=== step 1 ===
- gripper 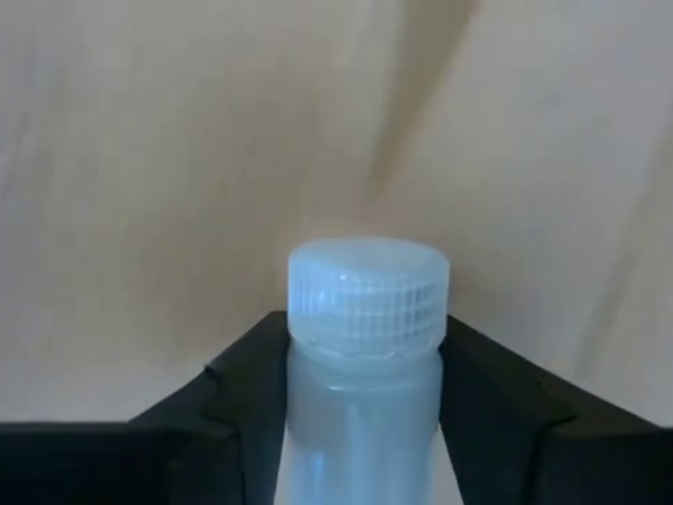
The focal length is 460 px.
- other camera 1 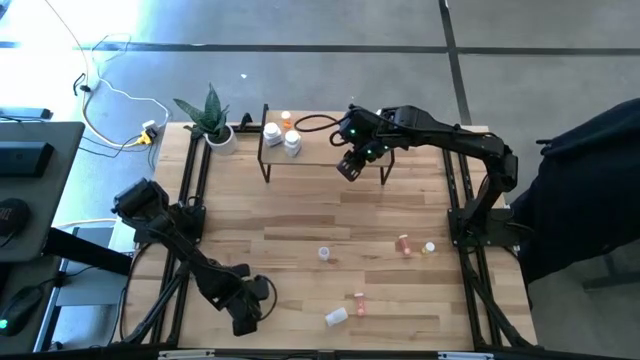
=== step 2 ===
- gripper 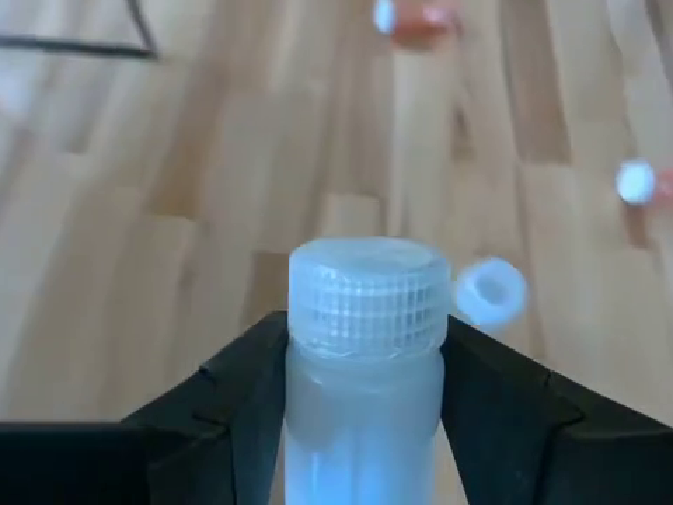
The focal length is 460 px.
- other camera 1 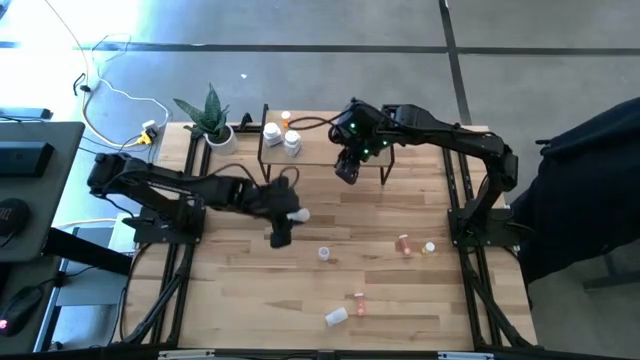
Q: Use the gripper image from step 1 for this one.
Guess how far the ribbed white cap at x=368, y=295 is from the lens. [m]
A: 0.082 meters
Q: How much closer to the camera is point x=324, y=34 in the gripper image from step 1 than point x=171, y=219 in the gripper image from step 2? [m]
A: 0.209 meters
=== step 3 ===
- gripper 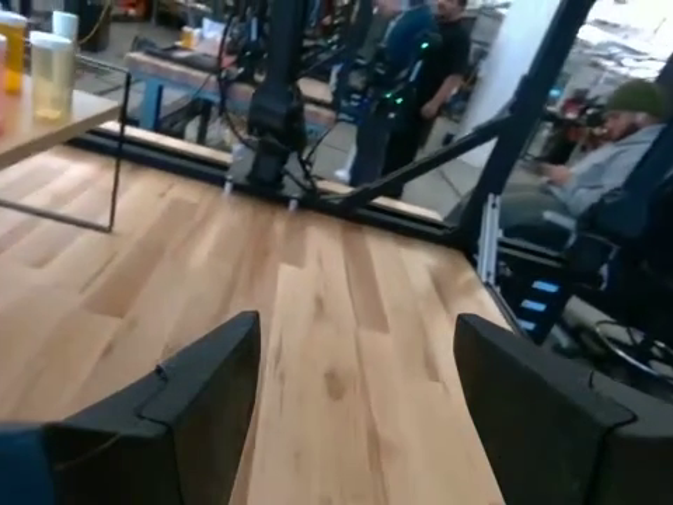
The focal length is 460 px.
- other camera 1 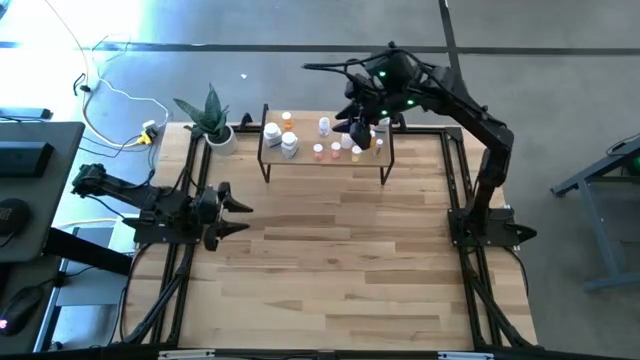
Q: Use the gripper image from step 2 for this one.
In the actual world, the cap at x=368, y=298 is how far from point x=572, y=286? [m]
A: 0.257 meters
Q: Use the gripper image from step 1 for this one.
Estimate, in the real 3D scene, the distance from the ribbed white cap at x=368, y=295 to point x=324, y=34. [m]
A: 0.058 meters
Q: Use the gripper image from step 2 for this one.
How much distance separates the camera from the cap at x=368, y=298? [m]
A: 0.084 meters
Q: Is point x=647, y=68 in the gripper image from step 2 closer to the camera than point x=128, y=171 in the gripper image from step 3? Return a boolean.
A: true
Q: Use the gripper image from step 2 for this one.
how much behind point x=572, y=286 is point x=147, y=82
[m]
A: 0.066 meters
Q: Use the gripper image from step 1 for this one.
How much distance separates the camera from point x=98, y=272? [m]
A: 0.101 meters
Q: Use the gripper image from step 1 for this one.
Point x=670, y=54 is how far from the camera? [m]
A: 0.114 meters
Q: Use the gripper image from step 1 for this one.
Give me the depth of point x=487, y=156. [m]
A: 0.111 meters
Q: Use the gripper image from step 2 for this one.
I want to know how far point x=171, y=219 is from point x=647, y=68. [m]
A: 0.399 meters
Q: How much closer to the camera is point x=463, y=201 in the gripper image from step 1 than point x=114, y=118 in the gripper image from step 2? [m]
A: 0.231 meters
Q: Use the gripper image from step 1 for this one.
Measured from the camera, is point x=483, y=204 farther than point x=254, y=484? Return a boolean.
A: true
